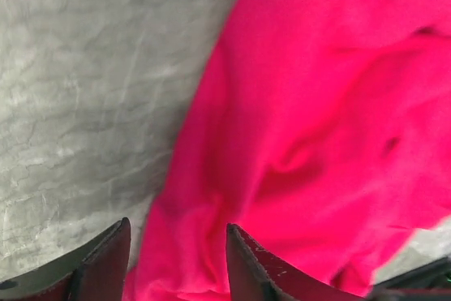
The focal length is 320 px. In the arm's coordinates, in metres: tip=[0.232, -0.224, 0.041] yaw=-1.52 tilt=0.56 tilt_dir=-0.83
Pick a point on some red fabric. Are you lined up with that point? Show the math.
Red fabric: pixel (315, 142)
Where the gripper would land: (154, 195)
Offset right in the picture ≈ 0.087 m
Offset up in the picture ≈ 0.025 m
Picture right, in the arm's axes = (cos(yaw), sin(yaw)) = (cos(-1.52), sin(-1.52)) = (0.051, -0.999)
Picture up, in the arm's axes = (-sin(yaw), cos(yaw)) = (0.999, 0.051)
Move = offset right · picture right + offset up · picture up = 0.087 · (0.051, -0.999) + 0.025 · (0.999, 0.051) = (0.029, -0.086) m
New position = tip + move = (0.232, -0.224) + (0.029, -0.086) = (0.261, -0.310) m
Distance to move = √(0.029² + (-0.086)²) = 0.091 m
Lined up (within 0.02 m)? 0.091 ≥ 0.02, so no
